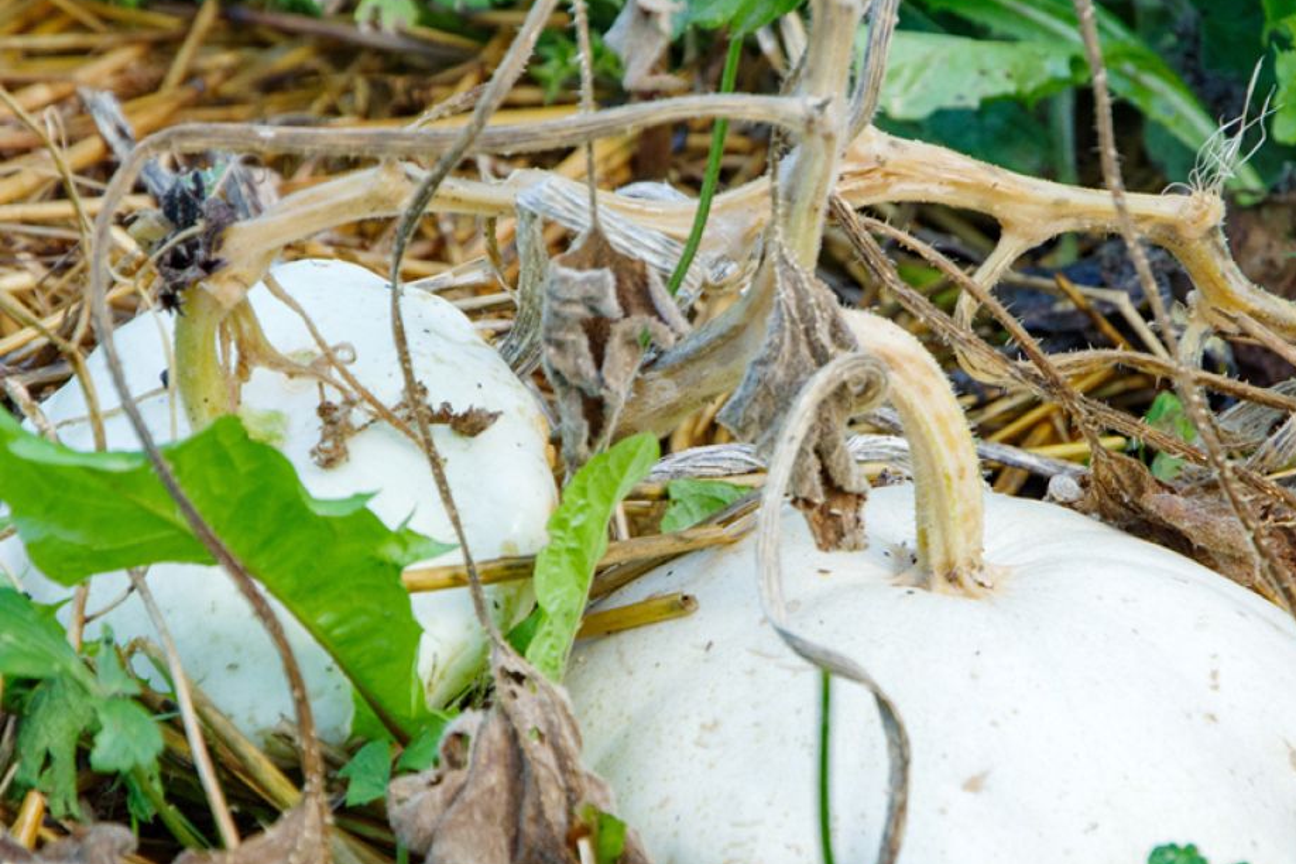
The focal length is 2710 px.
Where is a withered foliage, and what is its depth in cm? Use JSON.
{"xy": [516, 815], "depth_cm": 63.4}
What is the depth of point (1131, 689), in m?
0.68
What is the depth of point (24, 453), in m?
0.60
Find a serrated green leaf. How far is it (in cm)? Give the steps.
Pixel: (580, 545)
Edge pixels: (534, 664), (633, 435)
Size in pixels = sqrt((633 - 534)^2 + (664 - 435)^2) = 249 px
True size: about 6.3 cm
Depth = focal length * true size / size in pixels = 2710 * 6.3 / 249 = 68.6 cm
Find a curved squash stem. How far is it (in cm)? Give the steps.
Pixel: (935, 458)
Edge pixels: (891, 322), (972, 592)
Size in pixels = sqrt((972 - 891)^2 + (592 - 322)^2) = 282 px
True size: about 7.3 cm
Depth = focal length * true size / size in pixels = 2710 * 7.3 / 282 = 70.2 cm
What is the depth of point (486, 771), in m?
0.63
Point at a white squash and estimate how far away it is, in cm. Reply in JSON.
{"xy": [990, 727], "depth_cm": 66.3}
